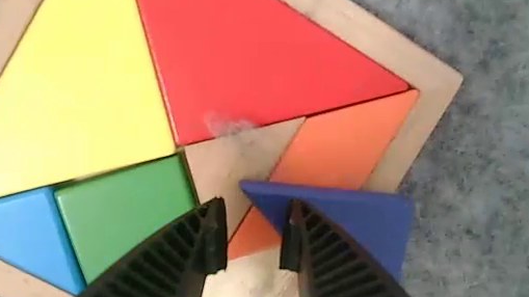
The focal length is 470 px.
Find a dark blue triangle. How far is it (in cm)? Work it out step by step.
Location: (358, 214)
Edge pixels: (259, 181), (408, 241)
Size in pixels = √((408 - 259)² + (241 - 181)²) = 161 px
True size ≈ 4.7 cm
Distance = focal length · true size / size in pixels = 470 · 4.7 / 161 = 13.7 cm
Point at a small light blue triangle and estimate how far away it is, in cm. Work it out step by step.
Location: (9, 227)
Edge pixels: (3, 259), (38, 189)
Size in pixels = √((38 - 3)² + (259 - 189)²) = 78 px
True size ≈ 2.3 cm
Distance = focal length · true size / size in pixels = 470 · 2.3 / 78 = 13.9 cm
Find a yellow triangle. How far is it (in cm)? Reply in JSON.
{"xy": [68, 99], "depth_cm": 12.7}
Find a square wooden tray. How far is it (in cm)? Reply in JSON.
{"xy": [432, 89], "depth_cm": 13.8}
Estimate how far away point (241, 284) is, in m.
0.145
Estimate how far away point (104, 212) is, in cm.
13.2
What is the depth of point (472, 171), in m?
0.153
